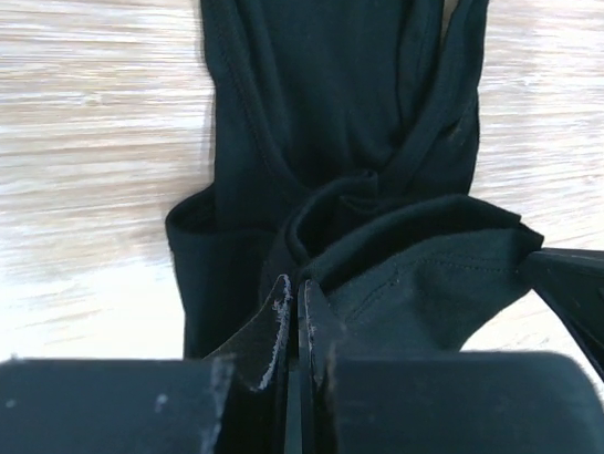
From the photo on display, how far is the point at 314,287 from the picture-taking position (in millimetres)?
132

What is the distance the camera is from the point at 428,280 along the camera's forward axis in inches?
7.26

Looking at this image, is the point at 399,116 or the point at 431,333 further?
the point at 399,116

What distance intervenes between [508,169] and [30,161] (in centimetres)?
26.4

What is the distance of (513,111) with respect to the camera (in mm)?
269

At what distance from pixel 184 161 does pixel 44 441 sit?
0.595 feet

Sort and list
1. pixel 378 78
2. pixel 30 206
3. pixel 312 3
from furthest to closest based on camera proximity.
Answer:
pixel 378 78 → pixel 312 3 → pixel 30 206

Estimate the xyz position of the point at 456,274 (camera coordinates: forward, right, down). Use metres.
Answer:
(0.189, 0.068, 0.021)

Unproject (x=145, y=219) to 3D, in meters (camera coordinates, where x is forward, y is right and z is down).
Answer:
(0.201, -0.072, -0.003)

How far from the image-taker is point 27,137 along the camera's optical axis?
0.176m

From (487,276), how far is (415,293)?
0.127ft

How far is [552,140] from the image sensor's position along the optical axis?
0.943 feet

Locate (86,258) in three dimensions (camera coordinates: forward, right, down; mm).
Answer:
(195, -96, 14)

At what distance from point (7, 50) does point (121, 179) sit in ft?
0.207

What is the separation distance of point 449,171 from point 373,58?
0.075 m

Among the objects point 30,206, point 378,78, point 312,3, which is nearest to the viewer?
point 30,206

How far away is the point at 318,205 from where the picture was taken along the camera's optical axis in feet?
0.631

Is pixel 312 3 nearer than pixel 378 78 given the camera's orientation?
Yes

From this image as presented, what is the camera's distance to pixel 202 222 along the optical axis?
20.6 cm

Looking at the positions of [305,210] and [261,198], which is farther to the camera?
[261,198]

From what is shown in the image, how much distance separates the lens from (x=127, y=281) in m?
0.204

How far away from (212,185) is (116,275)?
6.1cm

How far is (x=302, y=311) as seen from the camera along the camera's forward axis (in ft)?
0.363
